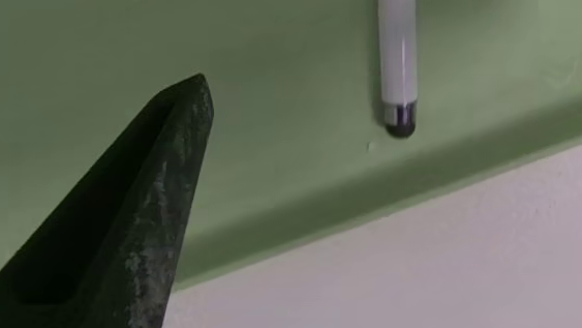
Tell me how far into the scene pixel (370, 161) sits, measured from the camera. around 0.178 m
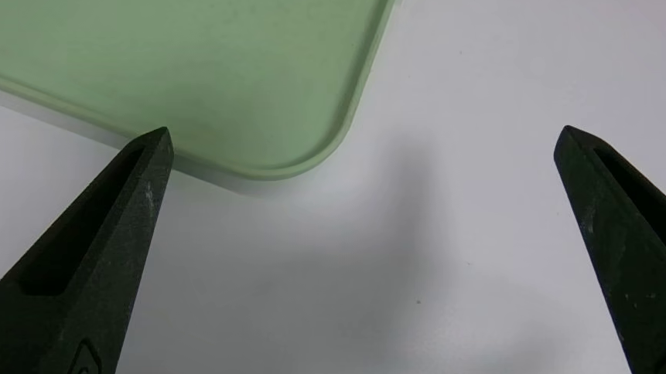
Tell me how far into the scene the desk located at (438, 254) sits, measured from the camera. around 0.199 m
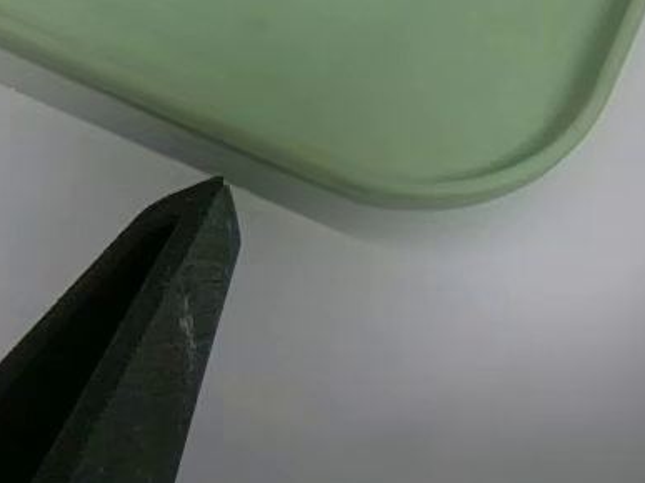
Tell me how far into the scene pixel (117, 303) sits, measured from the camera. around 0.104 m
